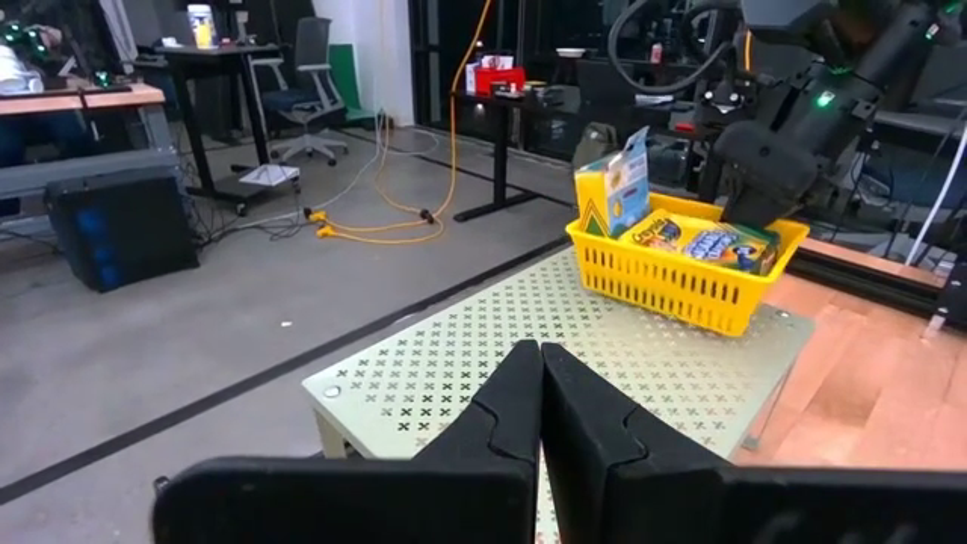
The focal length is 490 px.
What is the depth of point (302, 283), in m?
1.76
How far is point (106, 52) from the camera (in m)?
1.86
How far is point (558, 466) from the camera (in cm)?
8.3
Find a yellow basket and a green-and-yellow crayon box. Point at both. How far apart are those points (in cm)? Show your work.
Yellow basket: at (703, 293), depth ≈ 31.8 cm
Green-and-yellow crayon box: at (741, 248), depth ≈ 32.9 cm
Difference across the image ≈ 4.3 cm
Depth difference = 32.9 − 31.8 = 1.1 cm
Total distance = √(difference across the image² + depth difference²) = √(4.3² + 1.1²) = 4.4 cm
